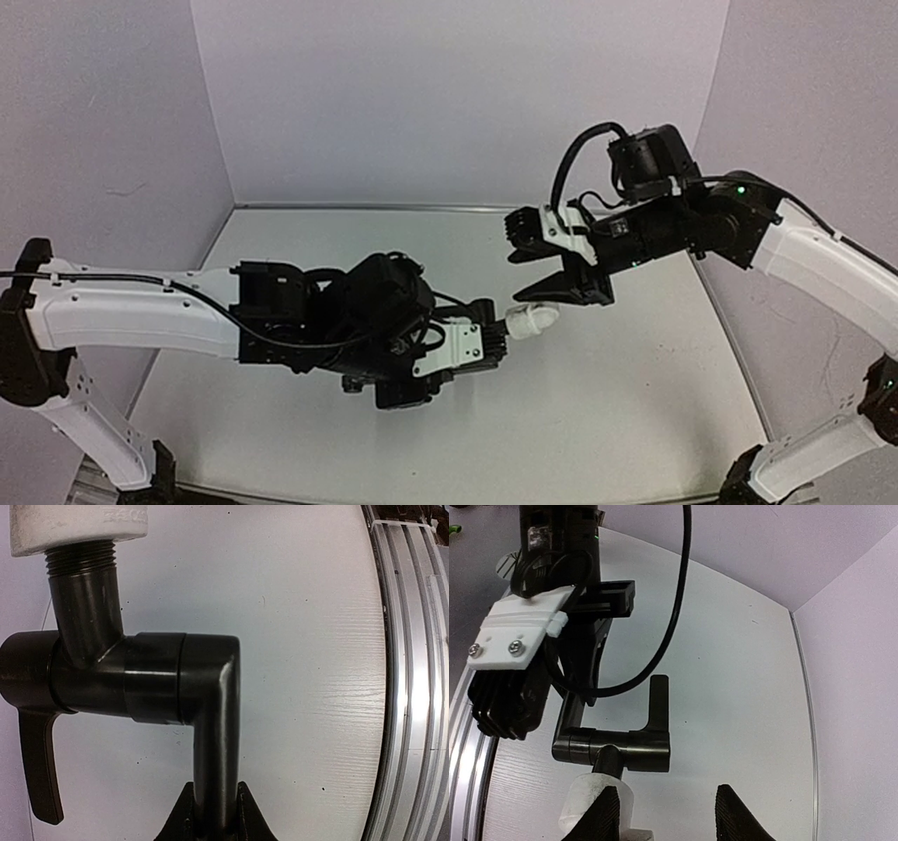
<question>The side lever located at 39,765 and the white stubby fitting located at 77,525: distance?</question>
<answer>~8.1 centimetres.</answer>
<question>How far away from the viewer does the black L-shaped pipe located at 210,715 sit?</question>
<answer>~6.0 centimetres.</answer>
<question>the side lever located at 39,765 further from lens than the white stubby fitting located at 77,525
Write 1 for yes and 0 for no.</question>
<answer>1</answer>
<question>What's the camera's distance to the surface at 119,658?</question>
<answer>~6.1 centimetres.</answer>
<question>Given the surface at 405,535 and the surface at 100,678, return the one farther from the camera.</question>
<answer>The surface at 405,535.</answer>
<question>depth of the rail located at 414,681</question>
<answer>~19.9 centimetres.</answer>
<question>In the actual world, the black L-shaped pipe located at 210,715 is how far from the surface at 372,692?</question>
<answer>~23.7 centimetres.</answer>
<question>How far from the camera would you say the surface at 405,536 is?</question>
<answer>~22.1 centimetres.</answer>
